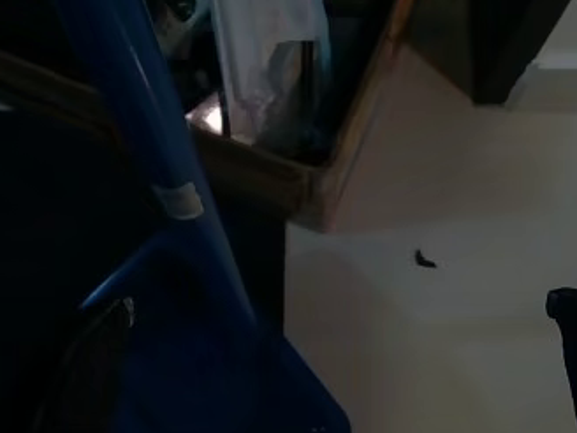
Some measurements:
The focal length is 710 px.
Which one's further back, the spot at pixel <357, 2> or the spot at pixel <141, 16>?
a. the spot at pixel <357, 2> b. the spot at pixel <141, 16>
a
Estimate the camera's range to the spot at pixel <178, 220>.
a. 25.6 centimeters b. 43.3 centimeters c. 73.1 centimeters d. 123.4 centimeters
a
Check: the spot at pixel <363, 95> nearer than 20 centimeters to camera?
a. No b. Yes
a
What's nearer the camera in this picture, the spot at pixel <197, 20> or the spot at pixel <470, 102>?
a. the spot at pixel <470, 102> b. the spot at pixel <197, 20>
b
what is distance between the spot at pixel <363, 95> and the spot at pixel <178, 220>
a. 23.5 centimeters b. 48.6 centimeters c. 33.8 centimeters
c
